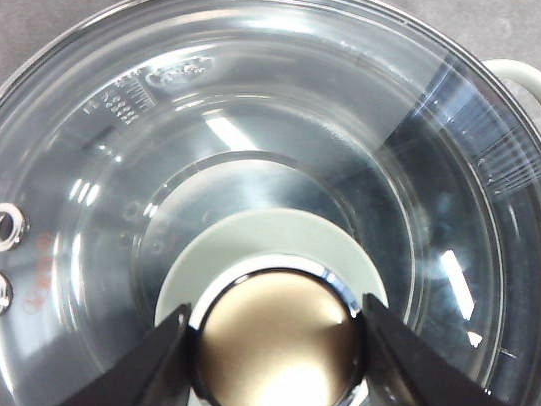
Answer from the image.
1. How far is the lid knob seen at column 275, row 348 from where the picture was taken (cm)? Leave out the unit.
10.0
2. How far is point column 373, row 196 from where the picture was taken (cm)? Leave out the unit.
27.3
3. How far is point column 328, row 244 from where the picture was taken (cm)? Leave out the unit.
14.5
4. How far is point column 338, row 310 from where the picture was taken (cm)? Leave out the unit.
10.9
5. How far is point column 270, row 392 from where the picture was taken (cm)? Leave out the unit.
9.9
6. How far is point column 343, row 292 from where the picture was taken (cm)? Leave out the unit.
11.2
